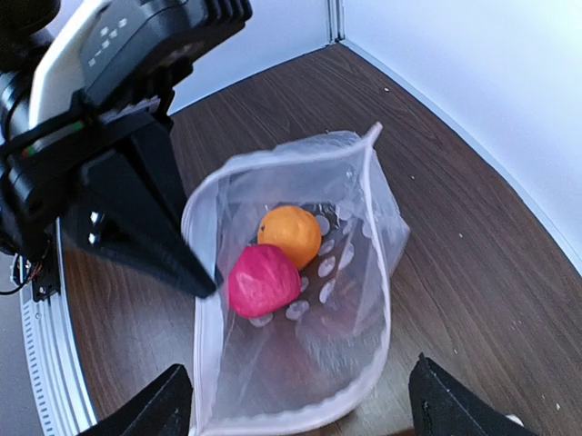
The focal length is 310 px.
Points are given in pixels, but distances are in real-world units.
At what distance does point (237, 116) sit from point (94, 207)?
1.520ft

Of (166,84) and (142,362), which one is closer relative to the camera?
(166,84)

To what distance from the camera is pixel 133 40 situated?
2.37 inches

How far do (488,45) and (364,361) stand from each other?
0.46 meters

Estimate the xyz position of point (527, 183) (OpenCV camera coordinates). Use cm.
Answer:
(37.1, -5.1, 39.5)

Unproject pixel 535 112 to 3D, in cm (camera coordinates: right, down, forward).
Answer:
(33.7, -14.6, 32.5)

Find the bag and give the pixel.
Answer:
(364,227)

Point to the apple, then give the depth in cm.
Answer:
[263, 279], 29.7 cm

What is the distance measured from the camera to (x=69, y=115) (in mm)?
98

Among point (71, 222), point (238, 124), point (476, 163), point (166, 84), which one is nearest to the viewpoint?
point (166, 84)

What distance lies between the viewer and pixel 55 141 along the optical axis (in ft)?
0.30

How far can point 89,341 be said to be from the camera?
14.02 inches

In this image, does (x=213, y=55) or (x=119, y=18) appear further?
(x=213, y=55)

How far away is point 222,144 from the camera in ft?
1.65

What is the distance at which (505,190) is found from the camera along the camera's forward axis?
401mm

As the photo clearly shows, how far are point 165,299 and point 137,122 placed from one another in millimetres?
319

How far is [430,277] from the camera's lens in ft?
1.17

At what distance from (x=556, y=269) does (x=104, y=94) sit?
20.35 inches

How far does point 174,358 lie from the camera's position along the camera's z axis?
0.34m
